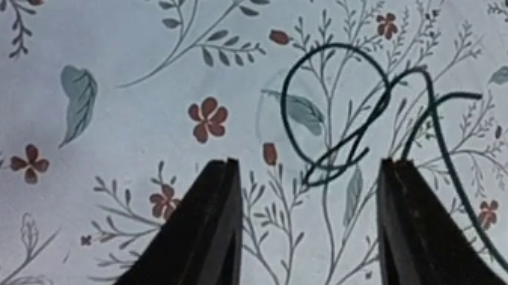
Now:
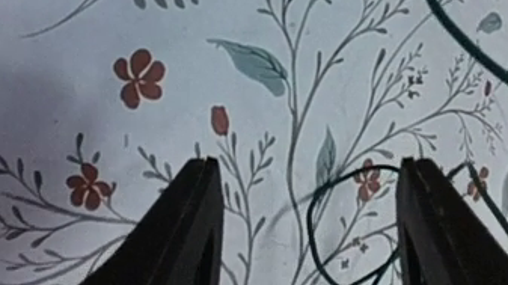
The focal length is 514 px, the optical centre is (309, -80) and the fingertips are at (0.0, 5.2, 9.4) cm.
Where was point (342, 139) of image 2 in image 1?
[368, 172]
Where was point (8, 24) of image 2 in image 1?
[106, 77]
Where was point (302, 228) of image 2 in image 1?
[334, 243]
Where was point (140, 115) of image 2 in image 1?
[208, 148]
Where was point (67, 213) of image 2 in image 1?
[148, 222]
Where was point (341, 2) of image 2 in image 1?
[369, 59]
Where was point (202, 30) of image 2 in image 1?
[257, 83]
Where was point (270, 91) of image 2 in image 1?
[310, 131]
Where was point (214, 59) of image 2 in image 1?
[266, 105]
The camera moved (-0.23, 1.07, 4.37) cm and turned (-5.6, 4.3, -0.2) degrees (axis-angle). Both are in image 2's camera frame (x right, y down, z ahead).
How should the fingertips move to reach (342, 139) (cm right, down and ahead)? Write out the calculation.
In image 1: (368, 172)
Lens distortion: too large to triangulate
Depth ~ 17.7 cm
Right of the camera ~ 1.2 cm
Down from the camera ~ 8.0 cm
From the fingertips = (right, down, depth) - fingertips = (1.2, 8.0, 17.7) - (0.0, 5.2, 9.4) = (1.2, 2.8, 8.3) cm
Would closing now pinch that exact spot? no
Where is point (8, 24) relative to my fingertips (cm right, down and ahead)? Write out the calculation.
In image 1: (106, 77)
Lens distortion: too large to triangulate
Depth ~ 12.1 cm
Right of the camera ~ -8.1 cm
Down from the camera ~ 2.8 cm
From the fingertips = (right, down, depth) - fingertips = (-8.1, 2.8, 12.1) - (0.0, 5.2, 9.4) = (-8.1, -2.4, 2.7) cm
Would closing now pinch that exact spot? no
